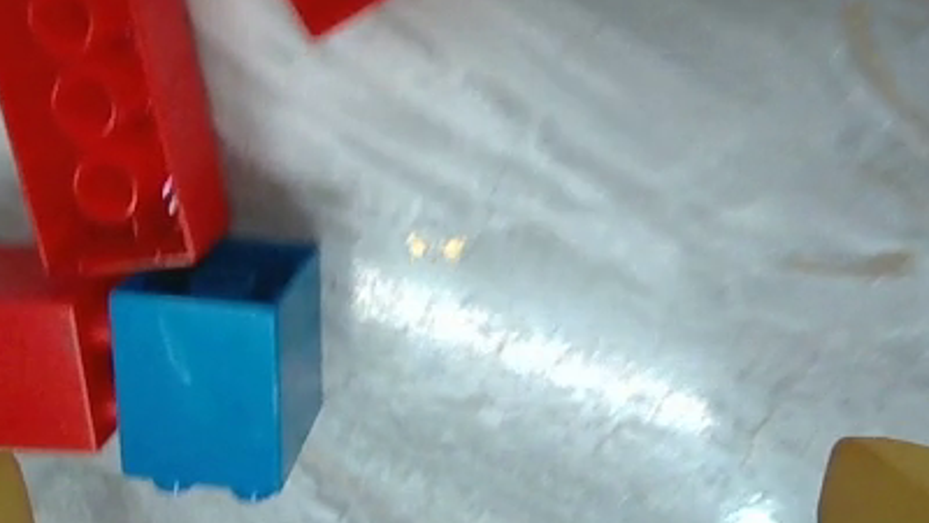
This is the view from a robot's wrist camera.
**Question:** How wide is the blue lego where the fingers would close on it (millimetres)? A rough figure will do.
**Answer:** 40 mm

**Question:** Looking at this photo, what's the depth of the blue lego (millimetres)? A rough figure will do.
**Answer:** 162 mm

